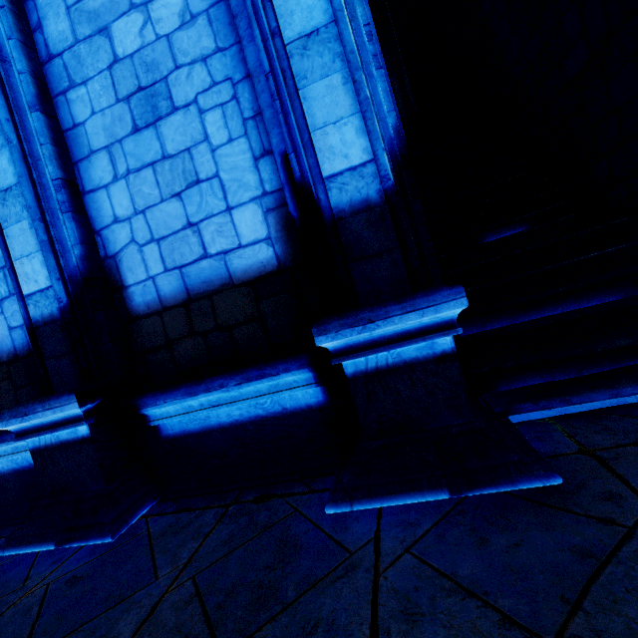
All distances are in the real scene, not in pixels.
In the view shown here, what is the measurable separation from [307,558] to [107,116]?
13.4 feet

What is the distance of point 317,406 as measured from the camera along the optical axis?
107 inches

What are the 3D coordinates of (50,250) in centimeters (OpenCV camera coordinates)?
(-249, -63, 296)

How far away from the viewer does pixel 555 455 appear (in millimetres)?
1989

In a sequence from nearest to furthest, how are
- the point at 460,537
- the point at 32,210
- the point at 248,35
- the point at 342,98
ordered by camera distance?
1. the point at 460,537
2. the point at 342,98
3. the point at 248,35
4. the point at 32,210

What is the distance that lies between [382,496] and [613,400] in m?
1.88

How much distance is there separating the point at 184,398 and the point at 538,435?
9.17ft

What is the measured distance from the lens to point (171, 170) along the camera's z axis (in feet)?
9.89

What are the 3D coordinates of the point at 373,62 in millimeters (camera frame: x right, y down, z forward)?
(399, -1886, 2344)

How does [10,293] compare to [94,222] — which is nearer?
[94,222]

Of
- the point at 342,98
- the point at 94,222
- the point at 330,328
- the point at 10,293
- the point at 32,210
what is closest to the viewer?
the point at 330,328

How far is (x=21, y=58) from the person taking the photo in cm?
303

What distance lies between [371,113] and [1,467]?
5.22 m

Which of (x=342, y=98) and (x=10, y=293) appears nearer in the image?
(x=342, y=98)

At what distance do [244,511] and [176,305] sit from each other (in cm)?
195

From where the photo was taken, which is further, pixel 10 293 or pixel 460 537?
pixel 10 293

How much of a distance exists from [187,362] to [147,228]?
1.37 meters

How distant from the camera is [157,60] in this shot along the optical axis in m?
2.96

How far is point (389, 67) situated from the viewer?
13367 millimetres

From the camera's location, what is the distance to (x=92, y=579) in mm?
2090

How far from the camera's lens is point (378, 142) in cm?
221

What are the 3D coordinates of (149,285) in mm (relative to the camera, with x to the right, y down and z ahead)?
(-1696, -333, 3184)

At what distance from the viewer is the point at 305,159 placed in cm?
242
